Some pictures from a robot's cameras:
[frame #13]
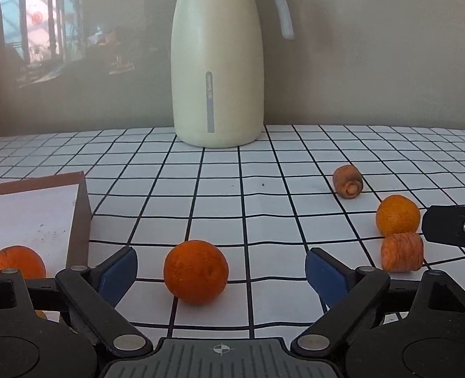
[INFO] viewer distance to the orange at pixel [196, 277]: 17.2 cm
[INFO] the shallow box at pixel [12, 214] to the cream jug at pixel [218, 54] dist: 29.8 cm
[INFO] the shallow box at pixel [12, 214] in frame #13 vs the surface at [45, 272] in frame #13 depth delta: 5.4 cm
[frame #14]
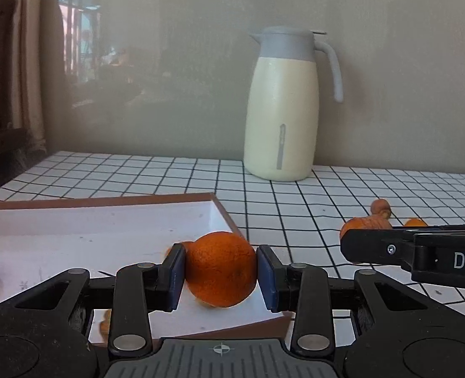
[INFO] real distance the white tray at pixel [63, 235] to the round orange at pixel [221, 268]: 28.0 cm
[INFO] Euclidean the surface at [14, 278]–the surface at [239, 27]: 59.1 cm
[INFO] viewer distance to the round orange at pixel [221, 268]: 13.4 cm
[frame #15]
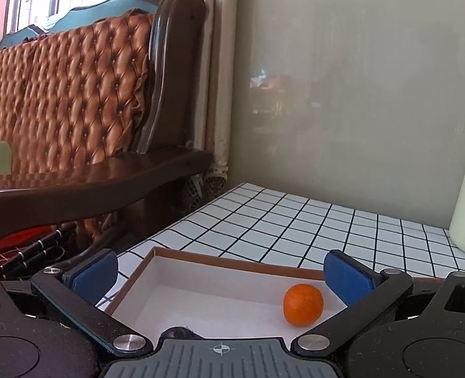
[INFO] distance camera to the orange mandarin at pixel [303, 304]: 26.3 cm
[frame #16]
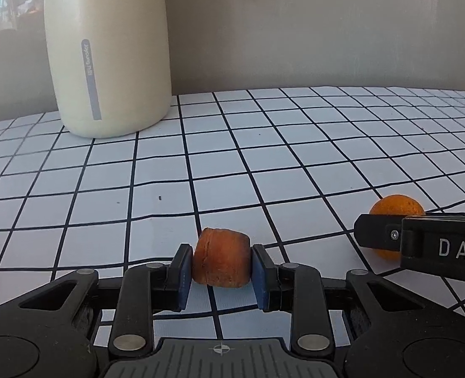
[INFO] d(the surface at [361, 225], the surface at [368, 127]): 19.9 cm
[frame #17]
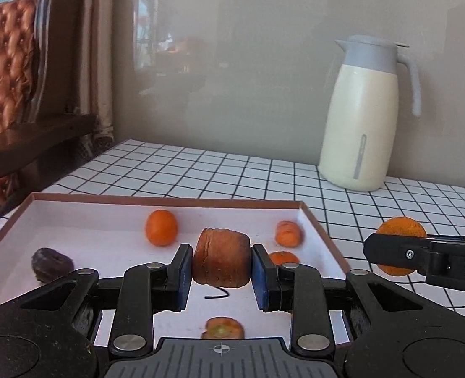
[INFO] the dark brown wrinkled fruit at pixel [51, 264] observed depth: 24.7 cm
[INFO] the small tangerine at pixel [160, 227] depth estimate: 32.7 cm
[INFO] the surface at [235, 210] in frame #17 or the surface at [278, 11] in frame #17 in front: The surface at [235, 210] in frame #17
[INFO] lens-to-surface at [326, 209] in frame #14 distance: 46.5 cm
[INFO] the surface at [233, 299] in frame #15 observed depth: 29.9 cm
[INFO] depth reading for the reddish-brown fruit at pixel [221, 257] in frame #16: 13.7 cm
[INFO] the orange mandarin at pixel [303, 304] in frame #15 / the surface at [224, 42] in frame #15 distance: 53.7 cm
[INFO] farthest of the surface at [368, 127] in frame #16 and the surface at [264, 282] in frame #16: The surface at [368, 127] in frame #16
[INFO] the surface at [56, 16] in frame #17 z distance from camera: 49.5 cm
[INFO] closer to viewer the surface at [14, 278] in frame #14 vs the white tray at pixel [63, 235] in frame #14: The surface at [14, 278] in frame #14
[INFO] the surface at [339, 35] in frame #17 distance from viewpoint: 56.2 cm
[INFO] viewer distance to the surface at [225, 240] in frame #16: 14.1 cm
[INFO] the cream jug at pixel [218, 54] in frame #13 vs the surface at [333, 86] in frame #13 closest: The cream jug at pixel [218, 54] in frame #13
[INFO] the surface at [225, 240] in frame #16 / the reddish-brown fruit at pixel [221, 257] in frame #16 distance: 0.9 cm
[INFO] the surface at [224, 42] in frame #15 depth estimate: 60.5 cm
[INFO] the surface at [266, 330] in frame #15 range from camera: 26.2 cm
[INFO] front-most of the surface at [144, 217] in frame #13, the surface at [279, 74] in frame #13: The surface at [144, 217] in frame #13
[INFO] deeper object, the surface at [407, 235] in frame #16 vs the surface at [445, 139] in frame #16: The surface at [445, 139] in frame #16
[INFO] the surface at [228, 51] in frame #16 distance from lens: 40.5 cm
